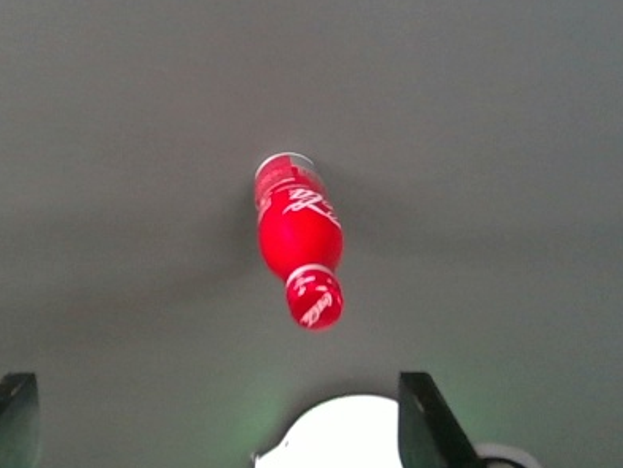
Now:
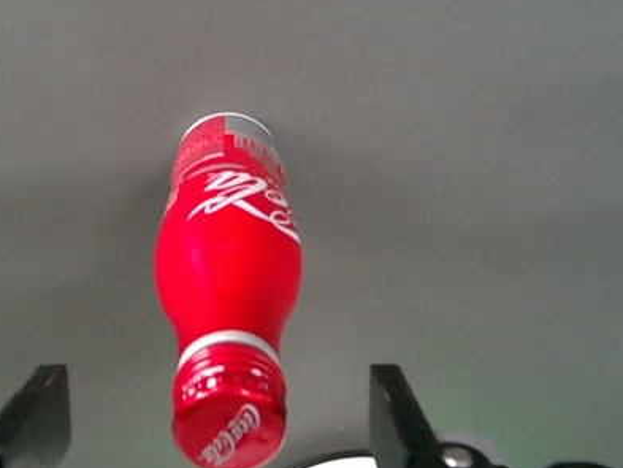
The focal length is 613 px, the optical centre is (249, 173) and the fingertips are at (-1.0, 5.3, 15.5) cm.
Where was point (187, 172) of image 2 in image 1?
[273, 188]
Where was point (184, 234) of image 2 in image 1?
[280, 223]
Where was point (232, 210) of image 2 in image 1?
[306, 210]
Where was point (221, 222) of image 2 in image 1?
[301, 218]
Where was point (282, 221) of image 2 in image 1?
[335, 218]
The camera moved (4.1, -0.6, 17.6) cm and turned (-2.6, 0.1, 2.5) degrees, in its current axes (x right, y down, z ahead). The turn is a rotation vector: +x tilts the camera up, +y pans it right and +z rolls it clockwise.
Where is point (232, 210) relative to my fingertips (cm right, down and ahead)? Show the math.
Same point in image 1: (306, 210)
Lens distortion: small
Corrected for the turn = (306, 210) rotated by (2.6, -0.1, -2.5) degrees = (306, 180)
Disparity in x = 306 - 232 = 74 px
Pixels from centre = 306 - 249 = 57 px
Depth = (focal length × move right - pixels from centre × move ahead) / disparity = (613 × 4.1 - 57 × 17.6) / 74 = (2513.3 - 1003.2) / 74 = 1510.1 / 74 = 20.4 cm
Right of the camera = (x - centre x) × depth / focal length = (232 - 249) × 20.4 / 613 = -0.6 cm
Down from the camera = (y - centre y) × depth / focal length = (210 - 173) × 20.4 / 613 = 1.2 cm
From the fingertips = (right, down, depth) - fingertips = (-0.6, 1.2, 20.4) - (-1.0, 5.3, 15.5) = (0.4, -4.1, 4.9) cm
Between the fingers? no
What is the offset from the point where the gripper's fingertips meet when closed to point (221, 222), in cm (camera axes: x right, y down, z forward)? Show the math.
Same point in image 1: (301, 218)
Lens distortion: small
Corrected for the turn = (301, 218) rotated by (2.6, -0.1, -2.5) degrees = (301, 188)
Disparity in x = 301 - 221 = 80 px
Pixels from centre = 301 - 249 = 52 px
Depth = (focal length × move right - pixels from centre × move ahead) / disparity = (613 × 4.1 - 52 × 17.6) / 80 = (2513.3 - 915.2) / 80 = 1598.1 / 80 = 20.0 cm
Right of the camera = (x - centre x) × depth / focal length = (221 - 249) × 20.0 / 613 = -0.9 cm
Down from the camera = (y - centre y) × depth / focal length = (222 - 173) × 20.0 / 613 = 1.6 cm
From the fingertips = (right, down, depth) - fingertips = (-0.9, 1.6, 20.0) - (-1.0, 5.3, 15.5) = (0.1, -3.7, 4.5) cm
Between the fingers? no
